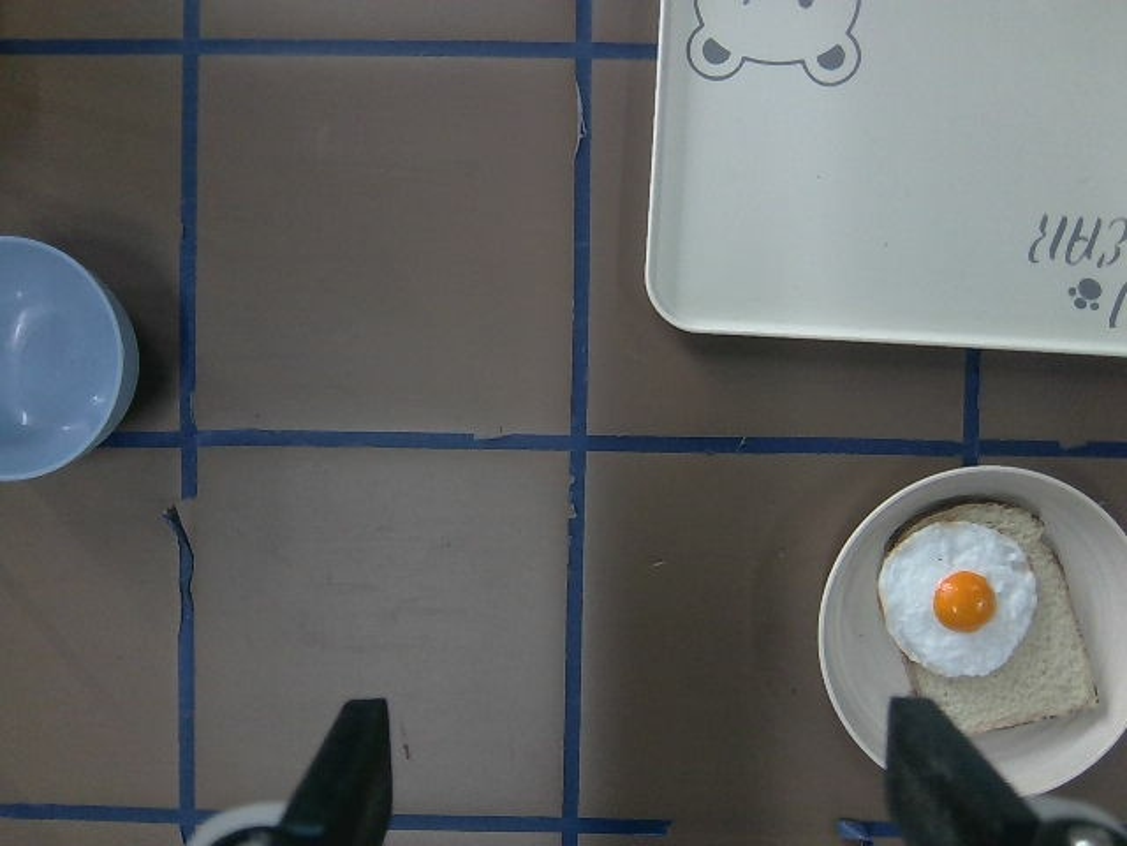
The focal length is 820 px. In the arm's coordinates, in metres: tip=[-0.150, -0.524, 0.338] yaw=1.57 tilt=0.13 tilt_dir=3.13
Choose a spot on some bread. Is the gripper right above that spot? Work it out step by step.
Bread: pixel (1043, 682)
Where the gripper would land: (593, 529)
Error right in the image ≈ 0.265 m
Error up in the image ≈ -0.095 m
Image right, in the arm's axes = (cos(yaw), sin(yaw)) = (cos(1.57), sin(1.57)) = (0.001, 1.000)
Image up, in the arm's axes = (-sin(yaw), cos(yaw)) = (-1.000, 0.001)
Move = error right · image right + error up · image up = 0.265 · (0.001, 1.000) + (-0.095) · (-1.000, 0.001) = (0.095, 0.265) m
Target = tip + move = (-0.150, -0.524) + (0.095, 0.265) = (-0.055, -0.259) m
Distance to move = √(0.095² + 0.265²) = 0.282 m
Lined up (within 0.02 m)? 0.282 ≥ 0.02, so no
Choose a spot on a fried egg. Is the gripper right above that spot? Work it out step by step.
Fried egg: pixel (957, 586)
Where the gripper would land: (593, 529)
Error right in the image ≈ 0.209 m
Error up in the image ≈ -0.034 m
Image right, in the arm's axes = (cos(yaw), sin(yaw)) = (cos(1.57), sin(1.57)) = (0.001, 1.000)
Image up, in the arm's axes = (-sin(yaw), cos(yaw)) = (-1.000, 0.001)
Move = error right · image right + error up · image up = 0.209 · (0.001, 1.000) + (-0.034) · (-1.000, 0.001) = (0.034, 0.209) m
Target = tip + move = (-0.150, -0.524) + (0.034, 0.209) = (-0.116, -0.315) m
Distance to move = √(0.034² + 0.209²) = 0.212 m
Lined up (within 0.02 m)? 0.212 ≥ 0.02, so no
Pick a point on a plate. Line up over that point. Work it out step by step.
Plate: pixel (1039, 756)
Where the gripper would land: (593, 529)
Error right in the image ≈ 0.264 m
Error up in the image ≈ -0.140 m
Image right, in the arm's axes = (cos(yaw), sin(yaw)) = (cos(1.57), sin(1.57)) = (0.001, 1.000)
Image up, in the arm's axes = (-sin(yaw), cos(yaw)) = (-1.000, 0.001)
Move = error right · image right + error up · image up = 0.264 · (0.001, 1.000) + (-0.140) · (-1.000, 0.001) = (0.140, 0.264) m
Target = tip + move = (-0.150, -0.524) + (0.140, 0.264) = (-0.010, -0.260) m
Distance to move = √(0.140² + 0.264²) = 0.299 m
Lined up before moving (within 0.02 m)? 0.299 ≥ 0.02, so no
